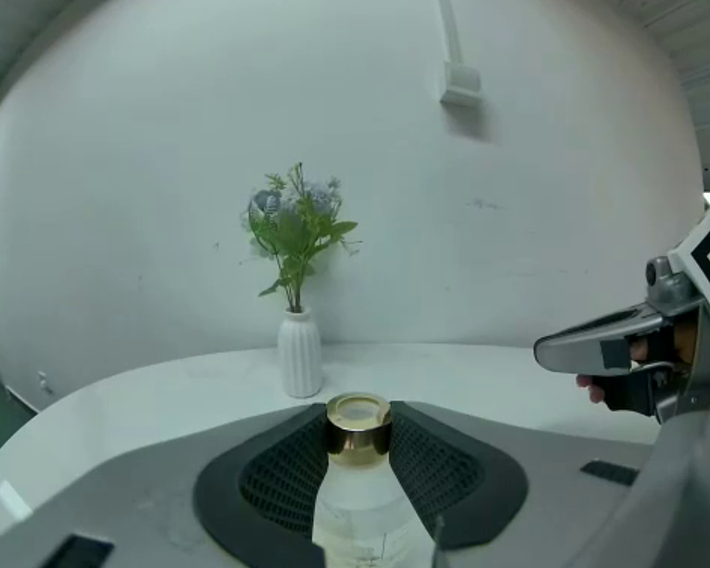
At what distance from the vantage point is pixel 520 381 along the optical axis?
0.317m

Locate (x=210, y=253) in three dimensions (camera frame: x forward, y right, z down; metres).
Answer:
(0.434, -0.307, -0.066)

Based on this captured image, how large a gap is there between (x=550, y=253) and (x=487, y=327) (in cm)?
25.0

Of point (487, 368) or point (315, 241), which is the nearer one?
point (315, 241)

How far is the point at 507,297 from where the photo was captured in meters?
0.472

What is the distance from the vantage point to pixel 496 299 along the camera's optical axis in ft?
1.547

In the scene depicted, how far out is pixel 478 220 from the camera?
1.460 feet

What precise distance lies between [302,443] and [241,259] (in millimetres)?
433

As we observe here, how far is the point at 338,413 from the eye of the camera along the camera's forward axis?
0.330 ft

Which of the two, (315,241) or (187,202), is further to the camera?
(187,202)

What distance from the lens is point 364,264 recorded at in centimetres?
45.0

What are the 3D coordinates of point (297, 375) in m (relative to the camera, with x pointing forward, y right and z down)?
(0.287, -0.077, 0.124)

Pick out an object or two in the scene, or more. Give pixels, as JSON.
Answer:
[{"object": "small clear bottle", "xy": [356, 497]}]

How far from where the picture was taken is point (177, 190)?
16.02 inches

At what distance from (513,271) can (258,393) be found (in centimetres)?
56.3

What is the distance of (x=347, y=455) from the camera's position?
0.093m

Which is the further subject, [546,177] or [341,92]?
[546,177]

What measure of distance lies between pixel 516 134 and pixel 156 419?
843 millimetres
